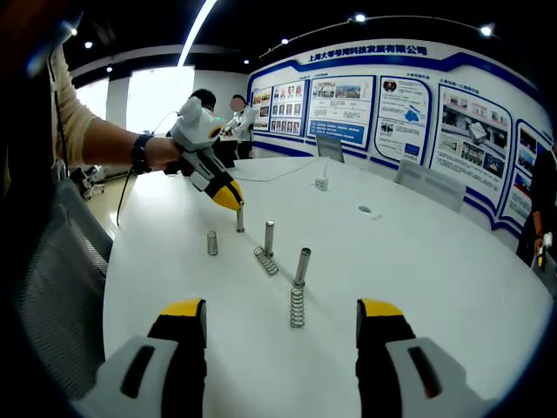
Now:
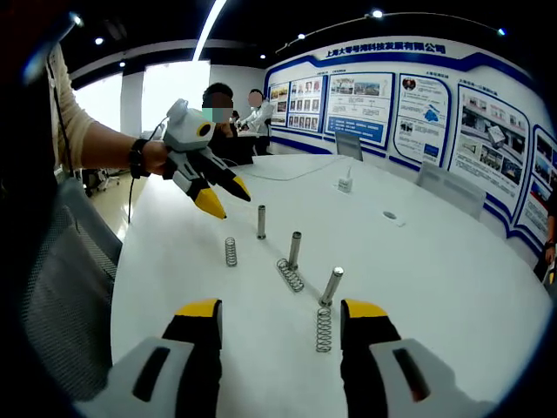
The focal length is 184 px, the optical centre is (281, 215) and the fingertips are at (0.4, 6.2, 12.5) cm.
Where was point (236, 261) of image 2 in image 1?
[217, 251]
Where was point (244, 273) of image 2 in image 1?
[224, 261]
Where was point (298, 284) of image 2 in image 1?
[273, 268]
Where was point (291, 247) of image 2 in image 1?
[266, 236]
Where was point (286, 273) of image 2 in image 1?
[262, 259]
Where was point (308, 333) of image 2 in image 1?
[282, 310]
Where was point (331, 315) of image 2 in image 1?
[304, 295]
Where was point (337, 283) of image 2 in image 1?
[306, 263]
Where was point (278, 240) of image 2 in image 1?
[255, 232]
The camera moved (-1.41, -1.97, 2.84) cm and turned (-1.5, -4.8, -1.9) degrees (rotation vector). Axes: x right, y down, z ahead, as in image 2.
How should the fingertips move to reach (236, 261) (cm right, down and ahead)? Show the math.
Same point in image 1: (217, 251)
Lens distortion: small
Without the rotation = (217, 251) rotated by (1.5, 4.8, 1.9) degrees = (233, 243)
Disparity in y = 243 - 261 = -18 px
Pixels from centre = 243 - 215 = 28 px
Depth = (focal length · move down - pixels from centre · move ahead) / disparity = (184 · (-1.97) - 28 · 2.84) / (-18) = (-362.48 - 79.52) / (-18) = -442 / (-18) = 24.6 cm
Right of the camera ≈ -6.3 cm
Down from the camera ≈ 6.4 cm
Offset = (right, down, depth) - fingertips = (-6.3, 6.4, 24.6) - (0.4, 6.2, 12.5) = (-6.7, 0.2, 12.1) cm
Between the fingers? no
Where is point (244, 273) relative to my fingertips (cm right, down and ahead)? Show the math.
Same point in image 1: (224, 261)
Lens distortion: small
Without the rotation = (224, 261) rotated by (1.5, 4.8, 1.9) degrees = (239, 253)
Disparity in y = 253 - 273 = -20 px
Pixels from centre = 253 - 215 = 38 px
Depth = (focal length · move down - pixels from centre · move ahead) / disparity = (184 · (-1.97) - 38 · 2.84) / (-20) = (-362.48 - 107.92) / (-20) = -470.4 / (-20) = 23.5 cm
Right of the camera ≈ -5.0 cm
Down from the camera ≈ 7.9 cm
Offset = (right, down, depth) - fingertips = (-5.0, 7.9, 23.5) - (0.4, 6.2, 12.5) = (-5.4, 1.7, 11.0) cm
Between the fingers? no
